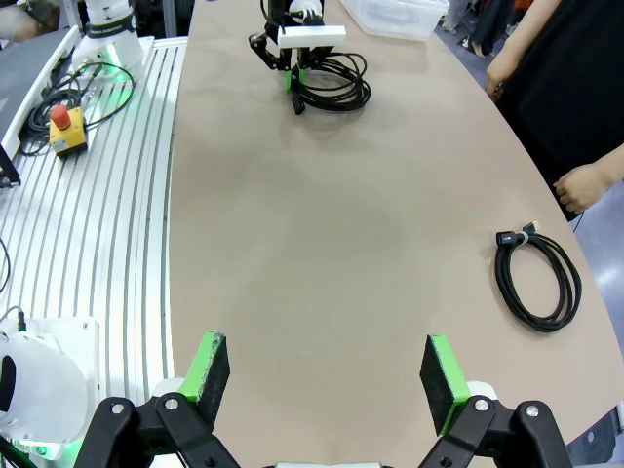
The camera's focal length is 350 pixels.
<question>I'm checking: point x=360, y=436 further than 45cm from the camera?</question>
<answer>no</answer>
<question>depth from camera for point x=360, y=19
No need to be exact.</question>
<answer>about 68cm</answer>
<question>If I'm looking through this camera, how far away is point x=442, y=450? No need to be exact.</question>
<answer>about 7cm</answer>
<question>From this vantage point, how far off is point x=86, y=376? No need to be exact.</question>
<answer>about 40cm</answer>
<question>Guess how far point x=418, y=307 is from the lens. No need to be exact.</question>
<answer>about 38cm</answer>
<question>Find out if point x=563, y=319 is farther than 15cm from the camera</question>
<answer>yes</answer>
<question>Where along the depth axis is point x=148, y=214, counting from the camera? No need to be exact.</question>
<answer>about 56cm</answer>
